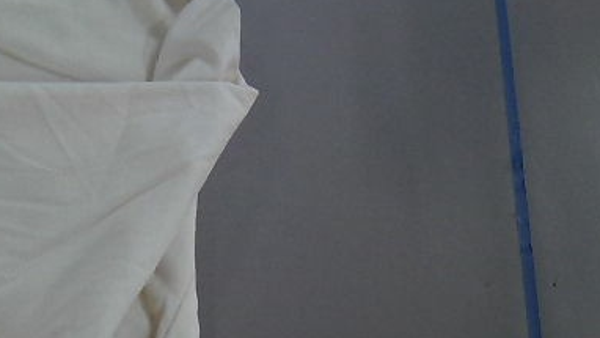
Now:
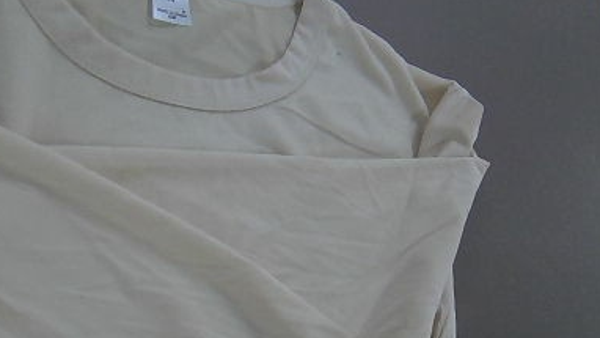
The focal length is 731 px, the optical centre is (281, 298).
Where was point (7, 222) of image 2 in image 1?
out of view
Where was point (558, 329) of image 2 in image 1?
[388, 325]
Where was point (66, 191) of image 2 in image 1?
out of view
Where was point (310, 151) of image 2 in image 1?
out of view
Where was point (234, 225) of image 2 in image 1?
out of view
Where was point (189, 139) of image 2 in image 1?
out of view
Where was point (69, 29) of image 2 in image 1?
out of view
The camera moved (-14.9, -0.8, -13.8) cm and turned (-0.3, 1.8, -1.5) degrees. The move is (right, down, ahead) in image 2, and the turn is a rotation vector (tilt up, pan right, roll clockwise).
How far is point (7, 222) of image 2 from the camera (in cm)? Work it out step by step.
Same point in image 1: out of view, so can't triangulate
Estimated depth ≈ 31.0 cm
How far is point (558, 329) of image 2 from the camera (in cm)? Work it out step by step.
Same point in image 1: (388, 325)
Lens distortion: small
Corrected for the turn = (388, 325) rotated by (0.3, -1.8, 1.5) degrees = (364, 324)
Disparity in x = 364 − 558 = -194 px
Pixels from centre = 364 − 281 = 83 px
Depth = (focal length × move right − pixels from centre × move ahead) / disparity = (731 × (-14.9) − 83 × (-13.8)) / (-194) = (-10891.9 − (-1145.4)) / (-194) = -9746.5 / (-194) = 50.2 cm
